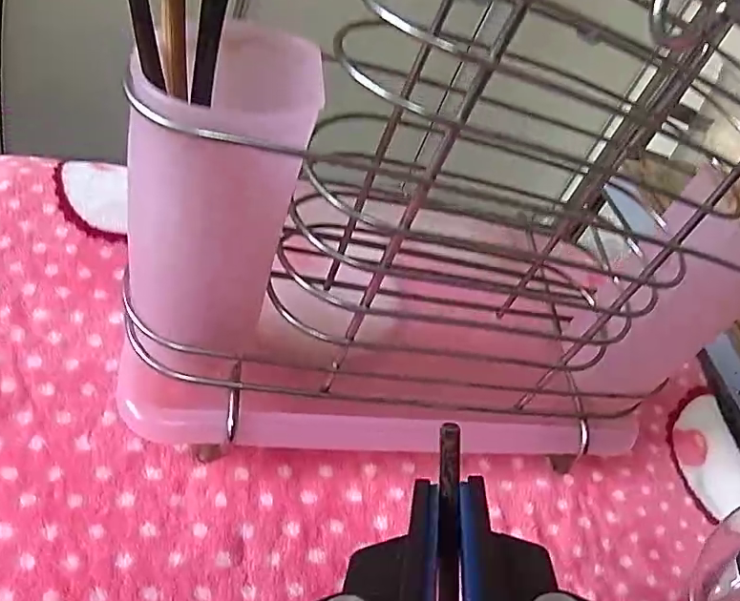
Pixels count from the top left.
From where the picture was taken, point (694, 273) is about 219 millimeters away.
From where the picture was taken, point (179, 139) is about 148 millimeters away.
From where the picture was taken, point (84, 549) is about 207 millimeters away.
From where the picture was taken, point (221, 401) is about 237 millimeters away.
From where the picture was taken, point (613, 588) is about 263 millimeters away.
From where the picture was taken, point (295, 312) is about 278 millimeters away.
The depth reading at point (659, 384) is 278 millimeters.
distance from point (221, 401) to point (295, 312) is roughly 60 millimeters
